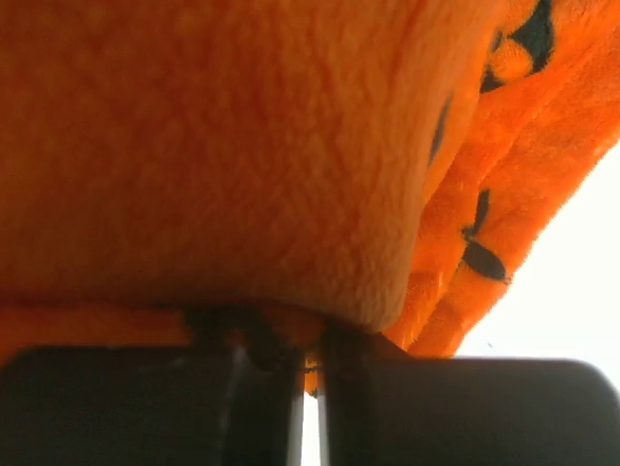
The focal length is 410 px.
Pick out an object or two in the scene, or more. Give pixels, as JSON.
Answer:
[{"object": "orange fabric", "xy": [238, 166]}]

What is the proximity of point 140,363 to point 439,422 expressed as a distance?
24 millimetres

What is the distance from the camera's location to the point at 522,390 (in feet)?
0.105

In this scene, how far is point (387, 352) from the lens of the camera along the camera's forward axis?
8.0 cm

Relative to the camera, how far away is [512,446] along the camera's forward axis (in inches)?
1.16

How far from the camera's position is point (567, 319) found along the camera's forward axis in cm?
22.0

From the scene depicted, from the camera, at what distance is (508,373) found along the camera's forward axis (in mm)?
33

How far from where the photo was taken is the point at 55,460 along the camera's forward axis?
0.029 meters

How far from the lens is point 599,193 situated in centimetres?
19.0

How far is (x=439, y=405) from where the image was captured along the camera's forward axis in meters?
0.031

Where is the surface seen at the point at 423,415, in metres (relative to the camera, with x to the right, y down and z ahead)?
(0.009, 0.014, 0.031)

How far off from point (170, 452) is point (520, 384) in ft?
0.089

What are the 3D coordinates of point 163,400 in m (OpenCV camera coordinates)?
(-0.011, 0.013, 0.032)
